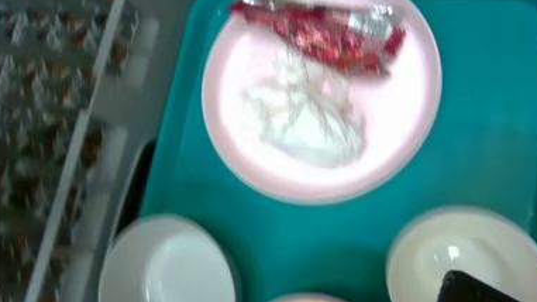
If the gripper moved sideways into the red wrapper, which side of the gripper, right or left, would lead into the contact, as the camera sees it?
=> Right
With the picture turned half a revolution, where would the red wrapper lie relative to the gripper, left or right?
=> Left
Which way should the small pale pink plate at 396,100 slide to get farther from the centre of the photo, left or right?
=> Right
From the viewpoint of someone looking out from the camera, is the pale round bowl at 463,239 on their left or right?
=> Right
